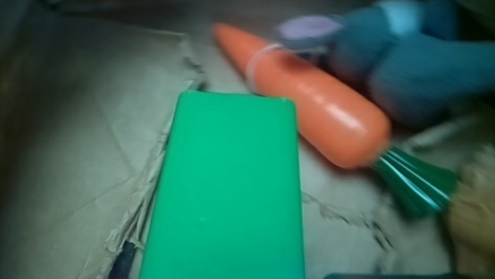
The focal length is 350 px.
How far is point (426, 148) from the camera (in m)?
0.138
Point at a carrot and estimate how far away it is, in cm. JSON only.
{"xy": [340, 123], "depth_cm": 13.8}
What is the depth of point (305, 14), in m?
0.164
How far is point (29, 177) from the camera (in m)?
0.177
